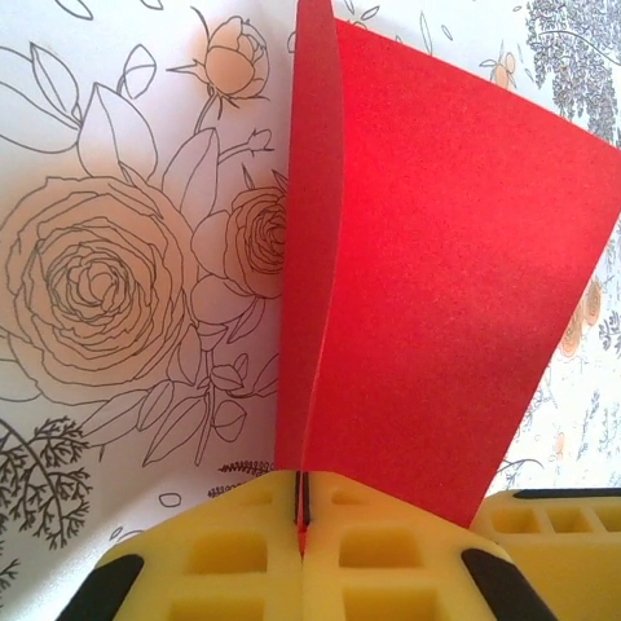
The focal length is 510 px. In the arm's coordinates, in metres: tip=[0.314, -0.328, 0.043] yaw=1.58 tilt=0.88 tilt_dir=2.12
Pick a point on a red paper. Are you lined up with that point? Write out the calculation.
Red paper: at (479, 206)
Where the gripper would land, going straight down: (217, 463)
Error right in the image ≈ 0.048 m
Error up in the image ≈ 0.057 m
Image right, in the arm's axes = (cos(yaw), sin(yaw)) = (cos(1.58), sin(1.58)) = (-0.009, 1.000)
Image up, in the arm's axes = (-sin(yaw), cos(yaw)) = (-1.000, -0.009)
Move = error right * image right + error up * image up = 0.048 * (-0.009, 1.000) + 0.057 * (-1.000, -0.009) = (-0.057, 0.047) m
Goal = tip + move = (0.314, -0.328) + (-0.057, 0.047) = (0.257, -0.281) m
Length of the move = sqrt((-0.057)^2 + 0.047^2) = 0.074 m
Lined up (within 0.02 m)? 0.074 >= 0.02, so no
